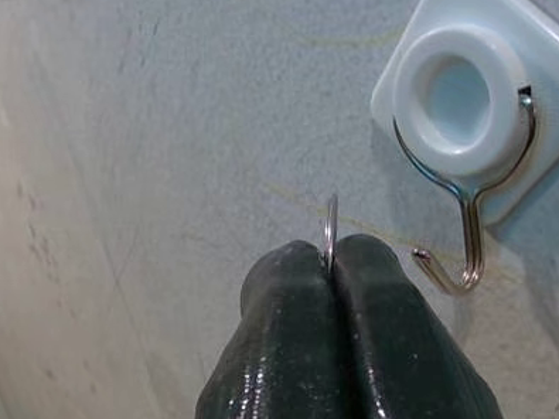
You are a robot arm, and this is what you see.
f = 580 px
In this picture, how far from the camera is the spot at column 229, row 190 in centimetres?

around 20.7 cm

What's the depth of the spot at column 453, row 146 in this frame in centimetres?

around 11.4 cm

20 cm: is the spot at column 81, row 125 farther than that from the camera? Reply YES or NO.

YES

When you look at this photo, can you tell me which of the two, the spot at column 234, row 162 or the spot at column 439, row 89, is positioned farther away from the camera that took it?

the spot at column 234, row 162

